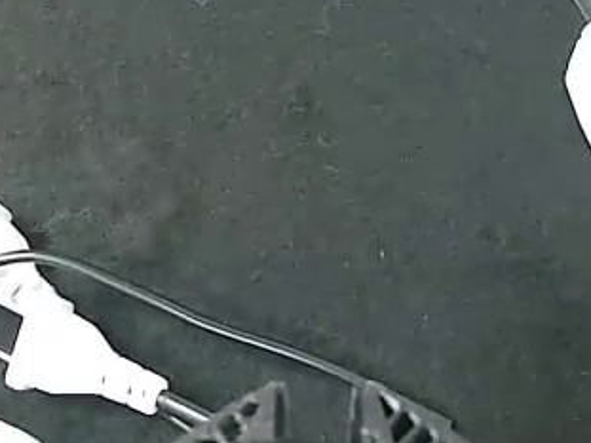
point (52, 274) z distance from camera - 24.6 centimetres.
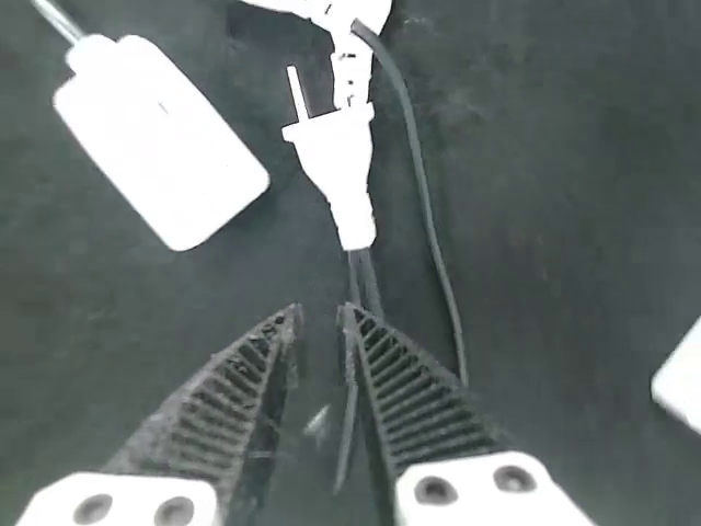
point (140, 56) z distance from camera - 12.7 centimetres.
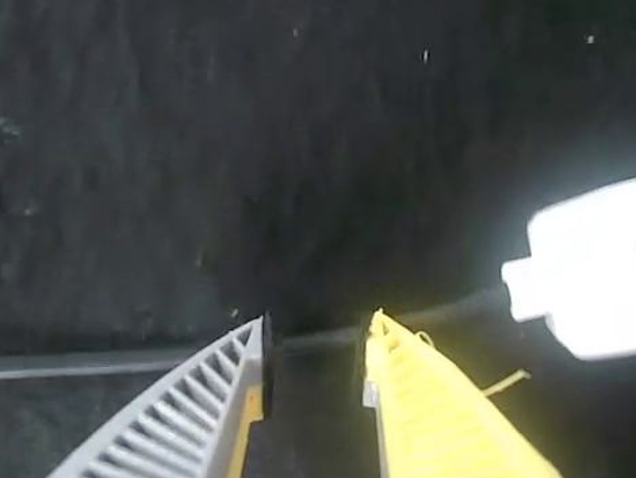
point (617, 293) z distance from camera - 11.3 centimetres.
